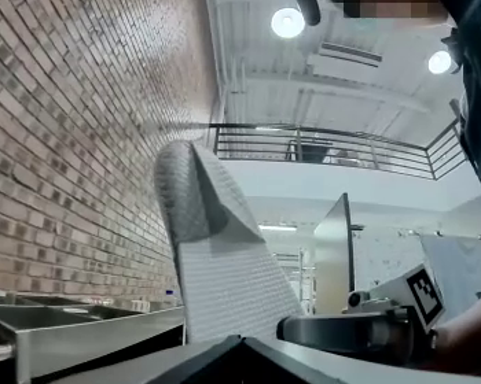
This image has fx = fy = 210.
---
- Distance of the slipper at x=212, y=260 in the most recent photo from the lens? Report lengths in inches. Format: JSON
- {"answer_in": 6.1}
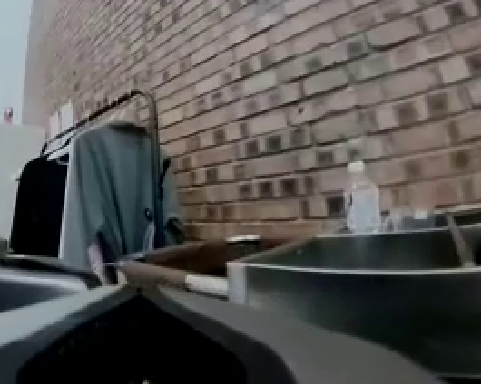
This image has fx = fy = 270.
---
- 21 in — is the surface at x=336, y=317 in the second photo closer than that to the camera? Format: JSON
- {"answer": true}
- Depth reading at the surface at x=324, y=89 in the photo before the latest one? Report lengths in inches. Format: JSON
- {"answer_in": 184.1}
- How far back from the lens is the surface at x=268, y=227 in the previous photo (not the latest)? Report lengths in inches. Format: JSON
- {"answer_in": 171.9}
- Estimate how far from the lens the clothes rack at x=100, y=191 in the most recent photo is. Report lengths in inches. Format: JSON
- {"answer_in": 24.3}
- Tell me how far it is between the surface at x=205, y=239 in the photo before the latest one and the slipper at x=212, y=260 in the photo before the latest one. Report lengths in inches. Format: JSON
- {"answer_in": 0.7}
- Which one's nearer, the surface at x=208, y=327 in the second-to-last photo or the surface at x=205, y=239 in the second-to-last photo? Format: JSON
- {"answer": "surface at x=208, y=327 in the second-to-last photo"}
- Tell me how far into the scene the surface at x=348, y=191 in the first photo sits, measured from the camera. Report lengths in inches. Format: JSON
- {"answer_in": 117.3}
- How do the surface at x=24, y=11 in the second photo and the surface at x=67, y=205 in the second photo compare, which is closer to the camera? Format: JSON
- {"answer": "surface at x=67, y=205 in the second photo"}
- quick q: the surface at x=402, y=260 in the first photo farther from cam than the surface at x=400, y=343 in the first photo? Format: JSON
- {"answer": true}
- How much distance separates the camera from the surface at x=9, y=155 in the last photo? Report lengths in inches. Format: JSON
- {"answer_in": 59.4}
